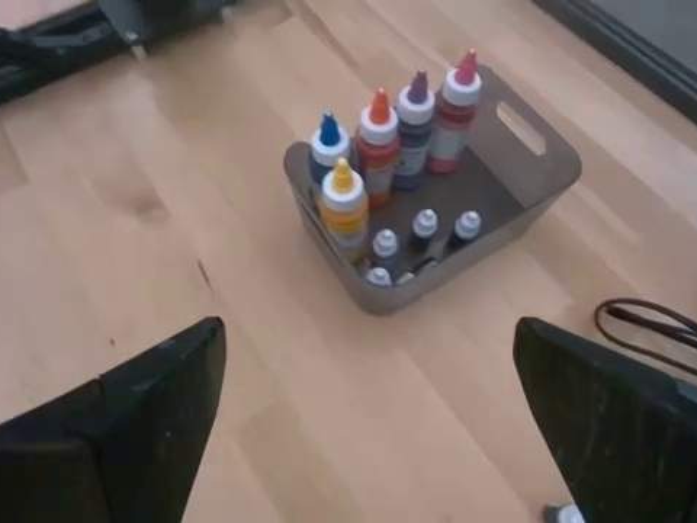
Prompt: Tell me the distance between the camera and the tray near [545, 164]. Use mm.
Response: around 388 mm

Prompt: the depth at the spot at [465, 50] in mm?
Response: around 520 mm

Prompt: Give me the range from the camera to the spot at [591, 215]. Use mm.
Response: around 430 mm

